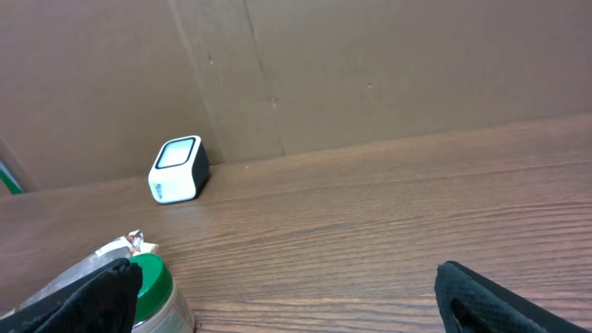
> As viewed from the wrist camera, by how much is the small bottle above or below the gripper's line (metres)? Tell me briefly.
Approximately 0.149 m down.
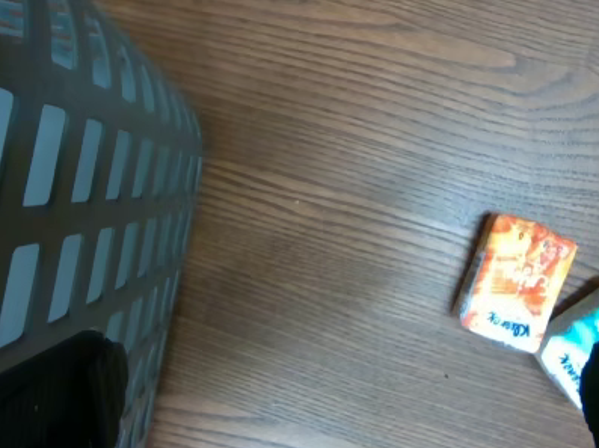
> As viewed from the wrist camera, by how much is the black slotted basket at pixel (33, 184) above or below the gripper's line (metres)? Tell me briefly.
Approximately 0.019 m up.
